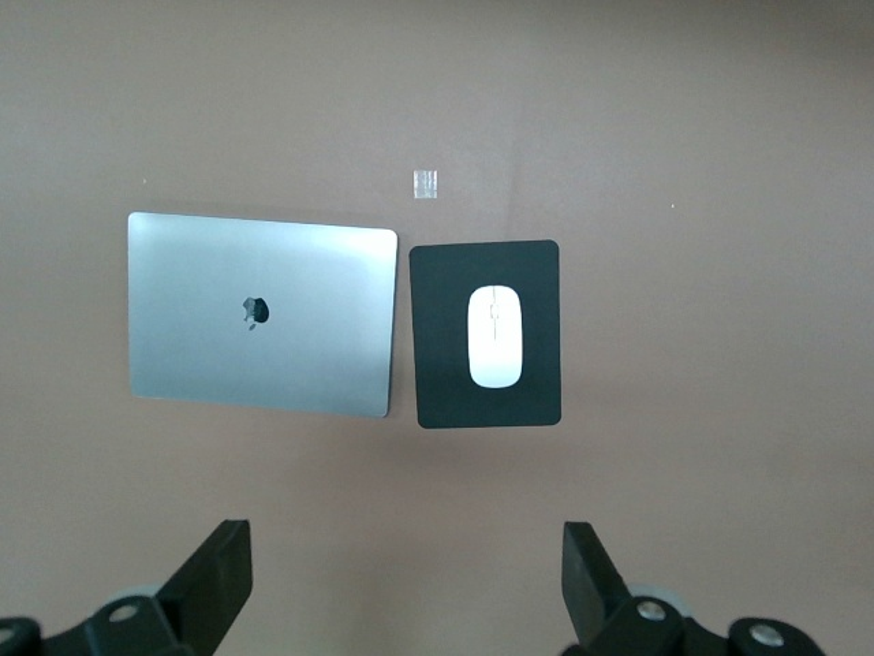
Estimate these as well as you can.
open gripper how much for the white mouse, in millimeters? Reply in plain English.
Just about 58 mm.
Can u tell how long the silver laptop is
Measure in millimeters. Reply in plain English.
close to 305 mm
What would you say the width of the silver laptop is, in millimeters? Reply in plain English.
It's about 208 mm across.
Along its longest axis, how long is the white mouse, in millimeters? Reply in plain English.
It comes to about 113 mm.
